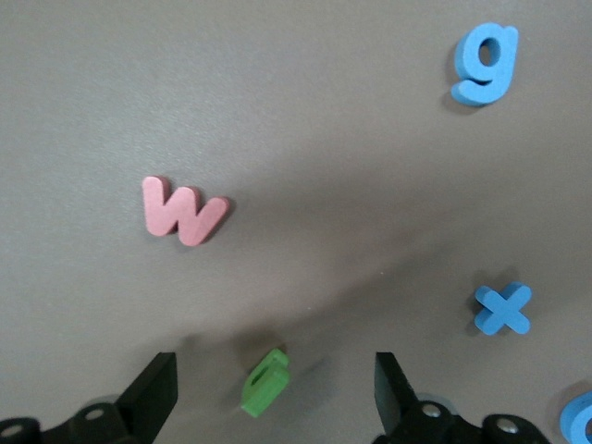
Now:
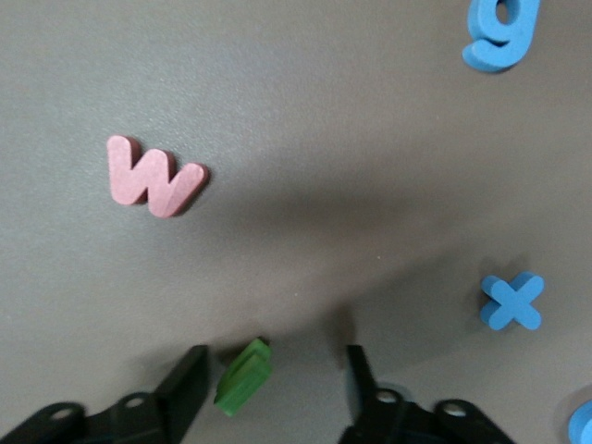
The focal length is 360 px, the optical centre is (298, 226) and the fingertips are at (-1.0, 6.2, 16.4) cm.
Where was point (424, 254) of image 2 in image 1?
[422, 268]
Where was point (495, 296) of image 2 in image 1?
[487, 305]
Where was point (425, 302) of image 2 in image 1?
[424, 311]
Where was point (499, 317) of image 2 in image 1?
[491, 323]
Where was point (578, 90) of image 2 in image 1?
[555, 119]
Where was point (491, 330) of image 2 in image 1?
[485, 335]
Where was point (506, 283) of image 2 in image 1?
[497, 293]
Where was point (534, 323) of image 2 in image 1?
[523, 328]
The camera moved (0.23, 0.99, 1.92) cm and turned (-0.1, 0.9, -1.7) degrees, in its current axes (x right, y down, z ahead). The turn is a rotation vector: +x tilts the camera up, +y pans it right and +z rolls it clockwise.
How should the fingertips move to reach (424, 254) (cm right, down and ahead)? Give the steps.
Match in image 1: (422, 268)
Lens distortion: small
Without the rotation = (422, 268) rotated by (0.1, -0.9, 1.7) degrees = (414, 271)
Parallax in y = 271 - 254 = 17 px
Pixels from centre = 271 - 226 = 45 px
Depth = (focal length * move down - pixels from centre * move ahead) / parallax = (360 * 0.99 - 45 * 1.92) / 17 = (356.4 - 86.4) / 17 = 270 / 17 = 15.9 cm
Right of the camera = (x - centre x) * depth / focal length = (424 - 298) * 15.9 / 360 = 5.6 cm
Down from the camera = (y - centre y) * depth / focal length = (254 - 226) * 15.9 / 360 = 1.2 cm
From the fingertips = (right, down, depth) - fingertips = (5.6, 1.2, 15.9) - (-1.0, 6.2, 16.4) = (6.6, -5.0, -0.5) cm
Between the fingers? no
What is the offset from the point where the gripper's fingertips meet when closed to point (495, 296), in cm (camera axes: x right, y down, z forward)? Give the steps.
Match in image 1: (487, 305)
Lens distortion: small
Without the rotation = (487, 305) rotated by (0.1, -0.9, 1.7) degrees = (477, 309)
Parallax in x = 477 - 495 = -18 px
Pixels from centre = 477 - 298 = 179 px
Depth = (focal length * move right - pixels from centre * move ahead) / parallax = (360 * 0.23 - 179 * 1.92) / (-18) = (82.8 - 343.68) / (-18) = -260.88 / (-18) = 14.5 cm
Right of the camera = (x - centre x) * depth / focal length = (495 - 298) * 14.5 / 360 = 7.9 cm
Down from the camera = (y - centre y) * depth / focal length = (296 - 226) * 14.5 / 360 = 2.8 cm
From the fingertips = (right, down, depth) - fingertips = (7.9, 2.8, 14.5) - (-1.0, 6.2, 16.4) = (8.9, -3.4, -1.9) cm
Between the fingers? no
